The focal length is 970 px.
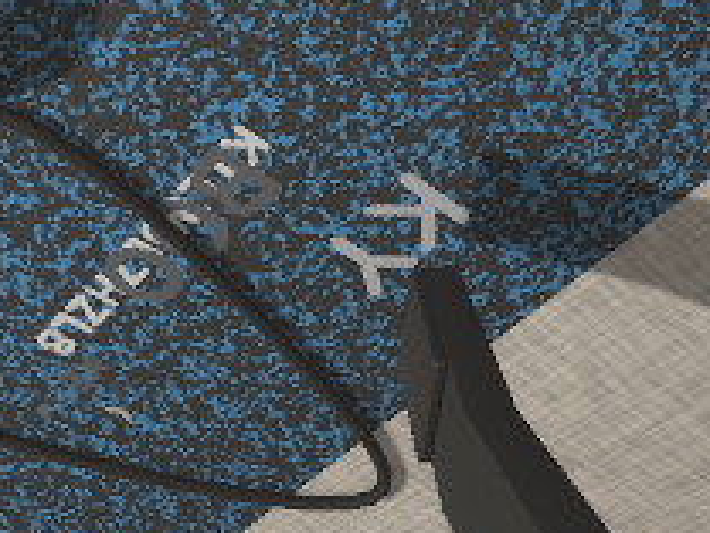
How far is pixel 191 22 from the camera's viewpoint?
0.690 feet

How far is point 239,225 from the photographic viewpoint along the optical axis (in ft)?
0.822

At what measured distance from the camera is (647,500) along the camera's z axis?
1.142 ft

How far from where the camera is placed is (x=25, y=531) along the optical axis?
328mm

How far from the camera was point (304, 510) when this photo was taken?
1.099 ft

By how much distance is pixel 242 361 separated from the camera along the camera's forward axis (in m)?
0.284
